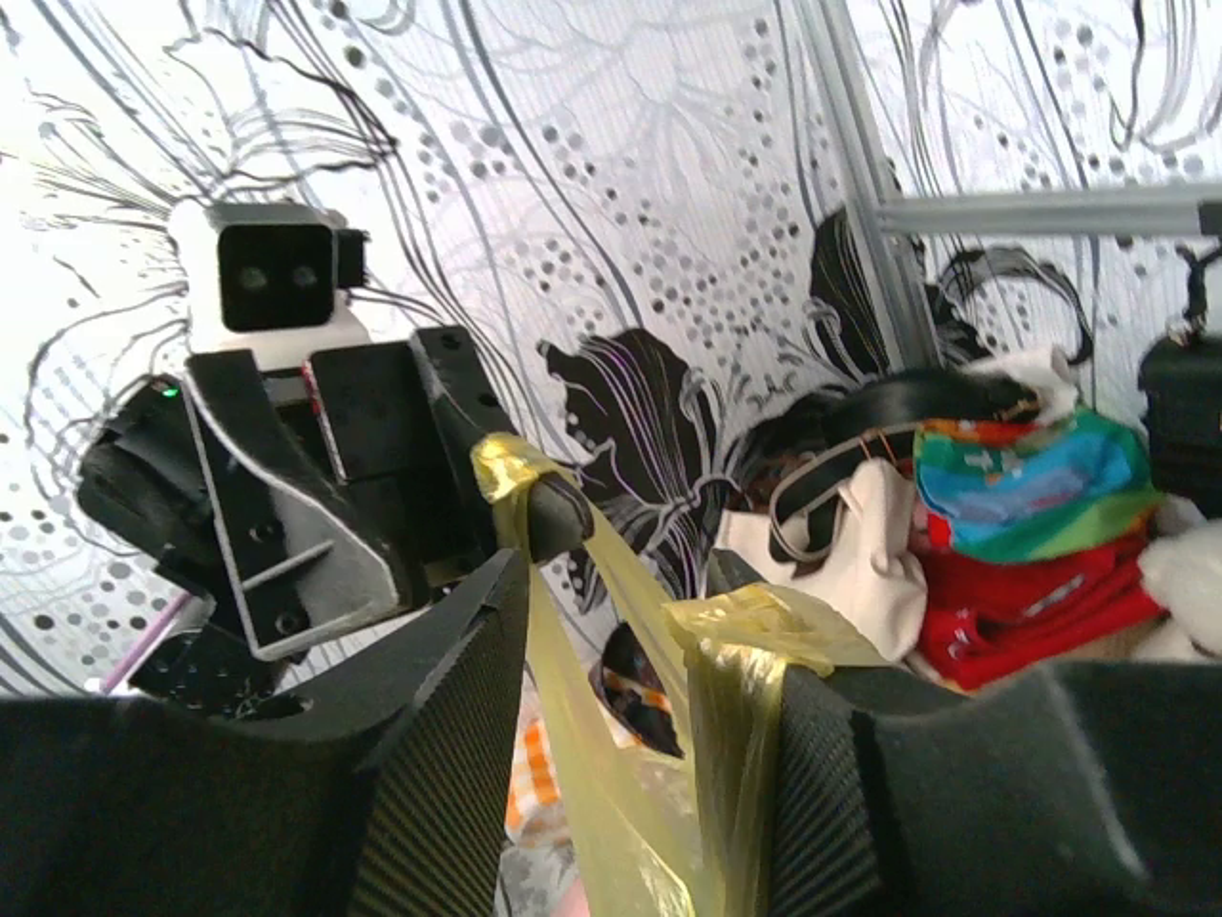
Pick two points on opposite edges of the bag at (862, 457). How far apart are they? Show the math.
Real size ~ 26.1 cm
Edge pixels: (772, 518), (985, 376)
Size in the image = sqrt((985 - 772)**2 + (518 - 376)**2) = 256 px
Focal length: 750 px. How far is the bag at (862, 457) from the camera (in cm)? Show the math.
Depth = focal length * real size / size in the image = 750 * 26.1 / 256 = 76.5 cm
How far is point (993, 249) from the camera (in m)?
0.736
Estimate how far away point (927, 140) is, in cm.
73.2
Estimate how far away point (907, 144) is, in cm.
75.9
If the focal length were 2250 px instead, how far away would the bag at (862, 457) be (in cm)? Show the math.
Depth = focal length * real size / size in the image = 2250 * 26.1 / 256 = 229.4 cm
